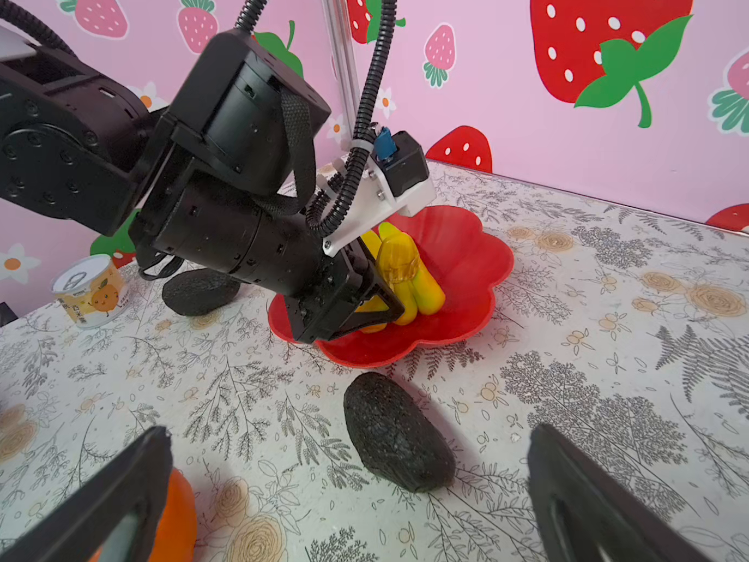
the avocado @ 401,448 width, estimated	5.2 centimeters
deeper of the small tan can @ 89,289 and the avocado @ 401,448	the small tan can
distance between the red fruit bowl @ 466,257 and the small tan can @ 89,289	46.9 centimeters
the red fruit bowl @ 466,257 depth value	41.1 centimeters
